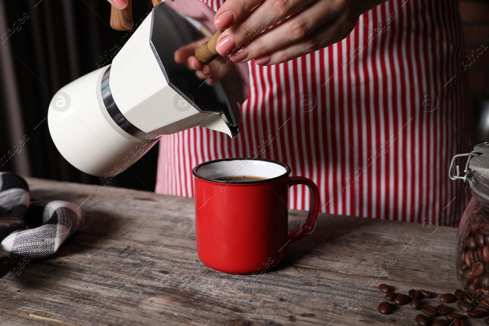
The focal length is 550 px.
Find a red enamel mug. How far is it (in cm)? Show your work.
Location: (246, 213)
Endpoints: (221, 271), (270, 161)
Span in the image = √((270 - 221)² + (271 - 161)²) = 120 px
Real span ≈ 10.0 cm
Depth = focal length × real span / span in the image = 550 × 10.0 / 120 = 45.8 cm
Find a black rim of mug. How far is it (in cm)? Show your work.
Location: (241, 159)
Endpoints: (192, 171), (290, 170)
Span in the image = √((290 - 192)² + (171 - 170)²) = 98 px
Real span ≈ 8.4 cm
Depth = focal length × real span / span in the image = 550 × 8.4 / 98 = 47.1 cm
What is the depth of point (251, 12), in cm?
42.9
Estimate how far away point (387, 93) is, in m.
0.642
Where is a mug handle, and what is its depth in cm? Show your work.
Location: (312, 208)
Endpoints: (303, 237), (307, 178)
Span in the image = √((307 - 303)² + (237 - 178)²) = 59 px
Real span ≈ 5.1 cm
Depth = focal length × real span / span in the image = 550 × 5.1 / 59 = 47.5 cm
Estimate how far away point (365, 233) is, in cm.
52.9
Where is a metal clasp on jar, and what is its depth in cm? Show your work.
Location: (466, 168)
Endpoints: (454, 179), (473, 150)
Span in the image = √((473 - 454)² + (179 - 150)²) = 35 px
Real span ≈ 2.7 cm
Depth = focal length × real span / span in the image = 550 × 2.7 / 35 = 42.4 cm
